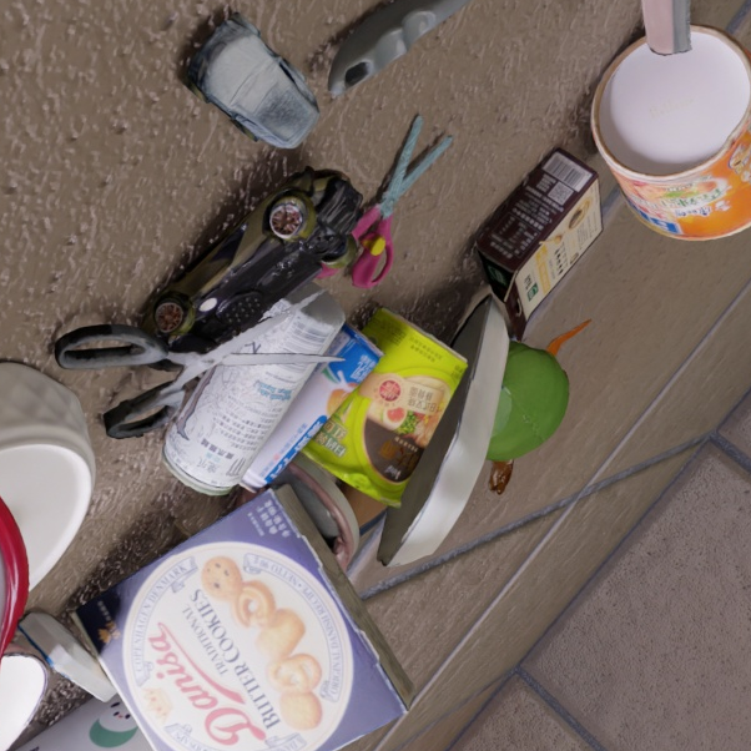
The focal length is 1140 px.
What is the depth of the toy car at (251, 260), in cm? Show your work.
Edge pixels: (165, 349), (352, 184)
True size across the line of sight ≈ 14.2 cm
Size in pixels = √((352 − 165)² + (349 − 184)²) = 249 px
Distance from the camera = focal length × true size ÷ size in pixels = 1140 × 14.2 ÷ 249 = 65.0 cm
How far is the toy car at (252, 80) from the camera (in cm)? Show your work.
Edge pixels: (201, 43), (311, 132)
True size across the line of sight ≈ 6.8 cm
Size in pixels = √((311 − 201)² + (132 − 43)²) = 141 px
Distance from the camera = focal length × true size ÷ size in pixels = 1140 × 6.8 ÷ 141 = 55.0 cm
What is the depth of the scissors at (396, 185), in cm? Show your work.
Edge pixels: (446, 134), (353, 286)
True size across the line of sight ≈ 11.6 cm
Size in pixels = √((446 − 353)² + (286 − 134)²) = 178 px
Distance from the camera = focal length × true size ÷ size in pixels = 1140 × 11.6 ÷ 178 = 74.3 cm
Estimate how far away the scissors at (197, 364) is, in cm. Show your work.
Edge pixels: (53, 346), (318, 300)
True size across the line of sight ≈ 15.3 cm
Size in pixels = √((318 − 53)² + (346 − 300)²) = 269 px
Distance from the camera = focal length × true size ÷ size in pixels = 1140 × 15.3 ÷ 269 = 64.8 cm
